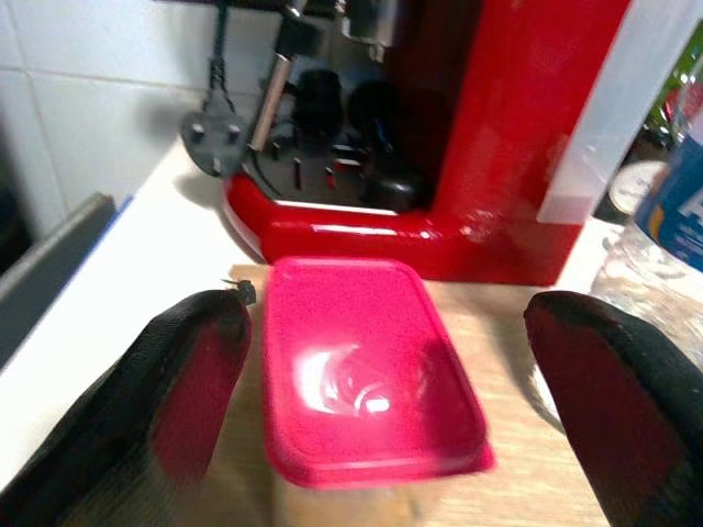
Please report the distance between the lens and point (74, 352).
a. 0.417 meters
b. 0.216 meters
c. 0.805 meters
b
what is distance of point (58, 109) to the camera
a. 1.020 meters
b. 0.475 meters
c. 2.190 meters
b
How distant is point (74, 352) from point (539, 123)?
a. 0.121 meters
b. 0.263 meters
b
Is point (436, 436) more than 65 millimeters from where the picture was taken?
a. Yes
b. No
a
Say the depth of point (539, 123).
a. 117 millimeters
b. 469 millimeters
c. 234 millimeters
c
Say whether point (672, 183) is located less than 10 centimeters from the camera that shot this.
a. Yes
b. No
b
